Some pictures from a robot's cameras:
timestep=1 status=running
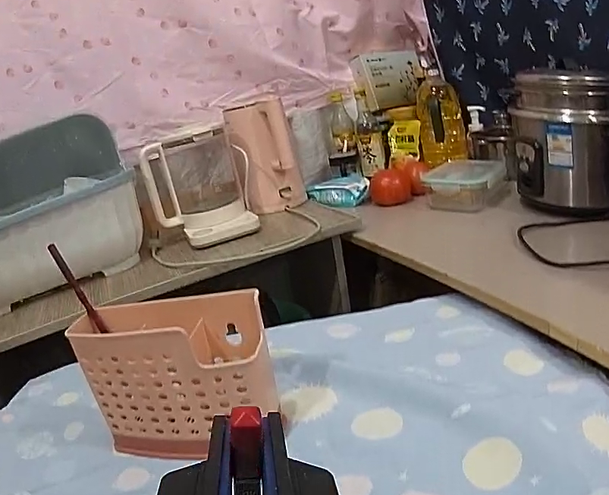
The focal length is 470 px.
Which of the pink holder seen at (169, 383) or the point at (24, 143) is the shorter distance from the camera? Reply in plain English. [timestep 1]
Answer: When the pink holder seen at (169, 383) and the point at (24, 143) are compared by distance to the camera, the closer is the pink holder seen at (169, 383).
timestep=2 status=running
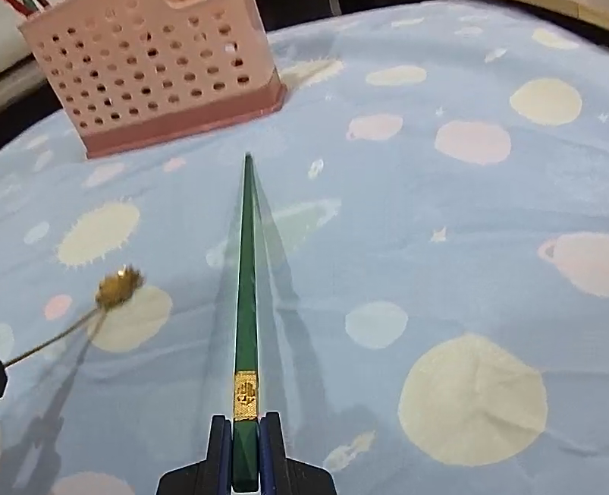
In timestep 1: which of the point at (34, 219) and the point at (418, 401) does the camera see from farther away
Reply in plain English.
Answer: Of the point at (34, 219) and the point at (418, 401), the one with the larger depth is the point at (34, 219).
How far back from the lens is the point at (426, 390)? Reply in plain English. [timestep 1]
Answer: From the look of it, the point at (426, 390) is 17.9 in from the camera.
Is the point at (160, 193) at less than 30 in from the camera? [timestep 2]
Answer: yes
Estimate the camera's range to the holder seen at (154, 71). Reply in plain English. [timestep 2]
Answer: The estimated depth of the holder seen at (154, 71) from the camera is 13.1 in.
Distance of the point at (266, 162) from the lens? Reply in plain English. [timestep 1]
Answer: The camera sees the point at (266, 162) at a depth of 38.4 in.
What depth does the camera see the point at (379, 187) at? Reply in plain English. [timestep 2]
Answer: The distance from the camera to the point at (379, 187) is 9.9 in.
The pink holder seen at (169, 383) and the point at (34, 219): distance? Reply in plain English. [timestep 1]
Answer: Going straight from the pink holder seen at (169, 383) to the point at (34, 219) covers 19.8 in.
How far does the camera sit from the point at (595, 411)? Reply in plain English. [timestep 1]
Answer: The range from the camera to the point at (595, 411) is 15.1 in.
